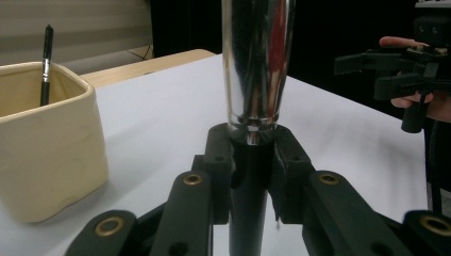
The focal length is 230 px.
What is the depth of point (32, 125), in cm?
15.2
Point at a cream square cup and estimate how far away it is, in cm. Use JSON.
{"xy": [53, 163], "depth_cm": 17.6}
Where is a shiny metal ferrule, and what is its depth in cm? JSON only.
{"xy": [257, 19], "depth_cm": 6.2}
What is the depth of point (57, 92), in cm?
21.9
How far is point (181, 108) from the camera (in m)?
0.385
